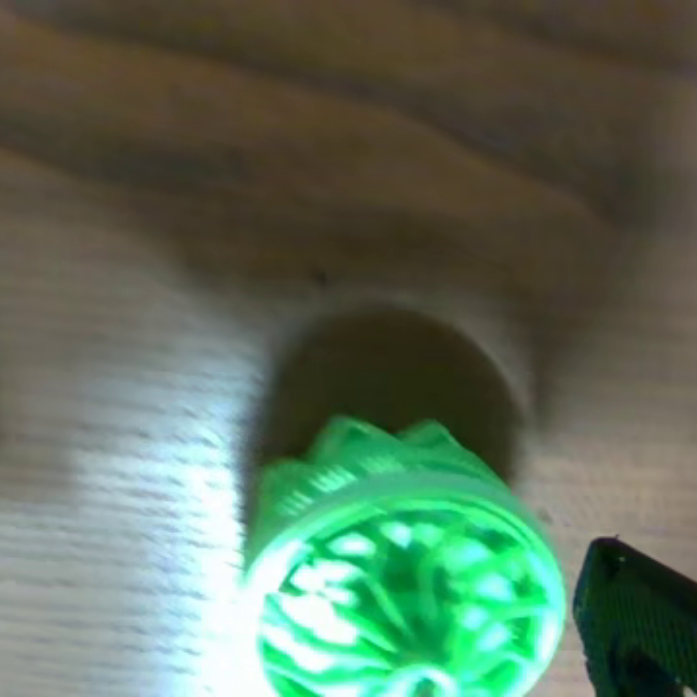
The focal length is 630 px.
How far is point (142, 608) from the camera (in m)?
0.12
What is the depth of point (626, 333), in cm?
10.7
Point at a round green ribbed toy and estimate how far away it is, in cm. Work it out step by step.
Pixel: (407, 583)
Edges: (246, 557), (554, 557)
Span in pixels = 554 − 246 = 308 px
True span ≈ 4.4 cm
Distance = focal length × true span / span in pixels = 630 × 4.4 / 308 = 9.0 cm
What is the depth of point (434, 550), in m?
0.09
